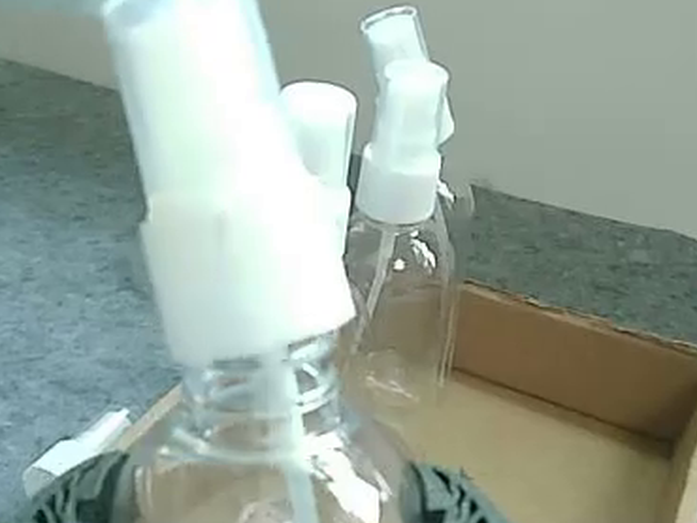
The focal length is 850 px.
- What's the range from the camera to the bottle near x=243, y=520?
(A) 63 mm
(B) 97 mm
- (B) 97 mm
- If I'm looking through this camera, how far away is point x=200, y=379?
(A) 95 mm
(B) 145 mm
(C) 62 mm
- (A) 95 mm
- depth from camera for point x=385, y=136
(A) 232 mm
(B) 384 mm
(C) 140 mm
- (A) 232 mm
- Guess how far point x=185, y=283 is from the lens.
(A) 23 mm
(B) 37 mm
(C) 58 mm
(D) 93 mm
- (D) 93 mm
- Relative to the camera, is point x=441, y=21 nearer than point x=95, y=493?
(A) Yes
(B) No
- (B) No
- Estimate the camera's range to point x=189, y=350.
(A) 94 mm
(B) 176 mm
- (A) 94 mm
